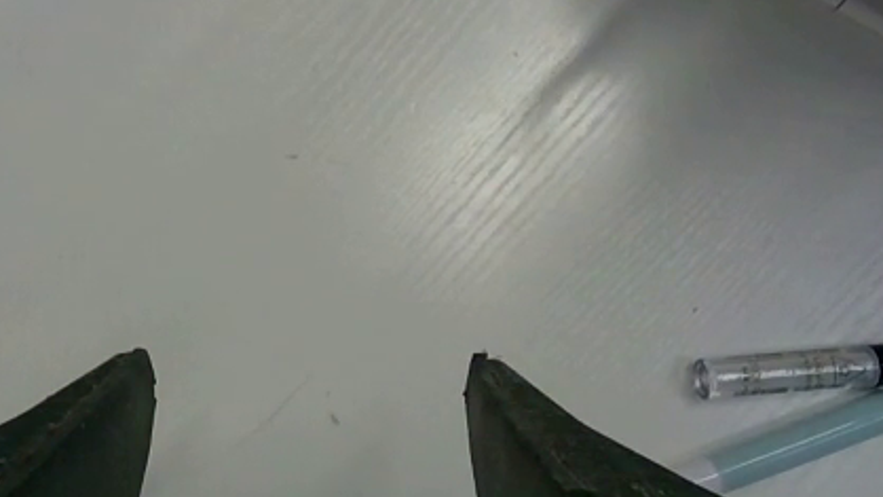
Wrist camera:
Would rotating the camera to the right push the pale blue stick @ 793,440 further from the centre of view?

no

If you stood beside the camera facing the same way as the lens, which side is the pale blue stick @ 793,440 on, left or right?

right

